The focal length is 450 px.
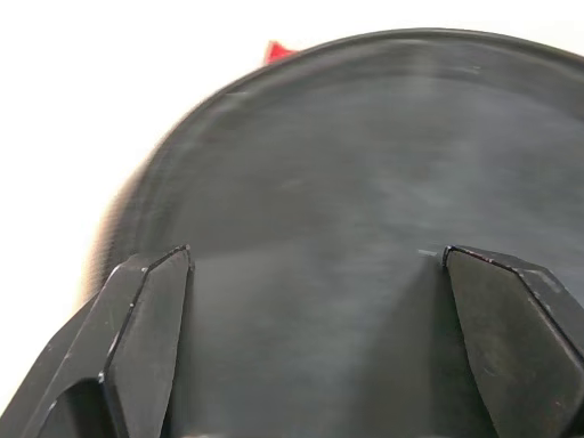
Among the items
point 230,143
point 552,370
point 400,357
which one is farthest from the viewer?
point 230,143

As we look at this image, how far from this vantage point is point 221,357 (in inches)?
3.73

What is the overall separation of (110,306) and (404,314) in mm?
63

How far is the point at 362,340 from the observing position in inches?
3.84

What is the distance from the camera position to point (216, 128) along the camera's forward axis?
0.14 m

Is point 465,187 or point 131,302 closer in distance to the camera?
point 131,302

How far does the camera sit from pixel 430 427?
0.284 feet

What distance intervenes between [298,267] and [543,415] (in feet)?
0.19

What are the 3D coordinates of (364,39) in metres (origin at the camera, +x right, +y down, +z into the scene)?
(0.026, -0.066, 0.165)

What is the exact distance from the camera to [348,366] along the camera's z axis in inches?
3.71

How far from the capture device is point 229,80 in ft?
0.57

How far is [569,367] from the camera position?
0.06m

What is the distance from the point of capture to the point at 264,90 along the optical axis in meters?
0.15

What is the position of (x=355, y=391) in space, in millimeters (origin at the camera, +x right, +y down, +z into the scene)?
(13, 35, 92)

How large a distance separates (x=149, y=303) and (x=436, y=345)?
2.41 inches

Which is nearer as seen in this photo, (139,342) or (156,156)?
(139,342)

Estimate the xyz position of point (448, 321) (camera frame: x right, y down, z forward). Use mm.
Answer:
(35, 23, 100)

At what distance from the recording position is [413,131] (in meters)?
0.14

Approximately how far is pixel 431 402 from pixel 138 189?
93mm

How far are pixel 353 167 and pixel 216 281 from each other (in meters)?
0.05

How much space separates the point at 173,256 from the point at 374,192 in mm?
57

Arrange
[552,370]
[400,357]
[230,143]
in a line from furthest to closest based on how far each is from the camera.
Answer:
[230,143] → [400,357] → [552,370]

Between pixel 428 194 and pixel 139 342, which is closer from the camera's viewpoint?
pixel 139 342
